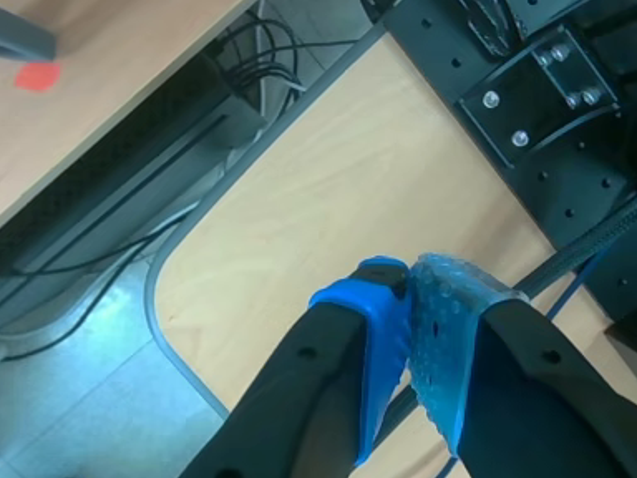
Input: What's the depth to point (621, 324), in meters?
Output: 0.421
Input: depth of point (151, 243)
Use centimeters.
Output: 112.9
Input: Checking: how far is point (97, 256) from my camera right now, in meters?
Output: 0.833
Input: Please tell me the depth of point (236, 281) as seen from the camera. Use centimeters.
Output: 42.5
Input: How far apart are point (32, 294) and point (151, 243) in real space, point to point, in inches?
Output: 13.6
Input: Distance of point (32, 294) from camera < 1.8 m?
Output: yes
